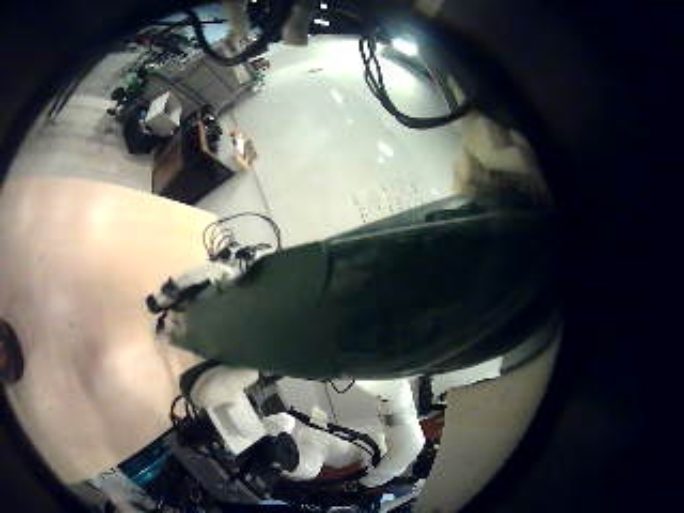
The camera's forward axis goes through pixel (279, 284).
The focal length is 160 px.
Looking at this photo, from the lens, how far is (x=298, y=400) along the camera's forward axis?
1247mm

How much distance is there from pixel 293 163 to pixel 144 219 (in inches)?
47.88

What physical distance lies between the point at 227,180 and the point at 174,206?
1.073m

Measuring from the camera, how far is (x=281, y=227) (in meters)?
1.226

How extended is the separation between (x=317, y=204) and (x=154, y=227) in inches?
41.70

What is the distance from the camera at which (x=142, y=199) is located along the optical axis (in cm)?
40.9

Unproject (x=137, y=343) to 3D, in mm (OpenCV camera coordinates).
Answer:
(-370, 155, 316)

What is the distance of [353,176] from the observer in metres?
0.989

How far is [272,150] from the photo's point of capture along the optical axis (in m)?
1.183

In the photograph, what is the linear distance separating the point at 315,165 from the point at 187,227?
1093 millimetres

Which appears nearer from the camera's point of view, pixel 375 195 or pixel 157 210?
pixel 157 210

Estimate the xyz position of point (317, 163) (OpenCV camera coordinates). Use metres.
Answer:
(0.306, -0.969, 1.070)

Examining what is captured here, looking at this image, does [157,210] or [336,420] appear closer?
[157,210]

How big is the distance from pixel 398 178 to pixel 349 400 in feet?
6.004

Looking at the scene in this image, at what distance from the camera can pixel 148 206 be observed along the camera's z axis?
435 millimetres

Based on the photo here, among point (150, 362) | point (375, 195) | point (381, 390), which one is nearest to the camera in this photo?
point (381, 390)

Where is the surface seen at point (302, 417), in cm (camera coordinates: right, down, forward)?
(4.8, 27.5, 26.6)

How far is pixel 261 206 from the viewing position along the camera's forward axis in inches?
49.44

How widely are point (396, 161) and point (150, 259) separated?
1.633 meters

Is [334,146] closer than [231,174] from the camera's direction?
Yes

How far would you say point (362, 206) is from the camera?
39.41 inches

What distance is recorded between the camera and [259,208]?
1262 millimetres

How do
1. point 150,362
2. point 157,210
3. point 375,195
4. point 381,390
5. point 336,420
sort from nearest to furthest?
point 381,390
point 150,362
point 157,210
point 375,195
point 336,420
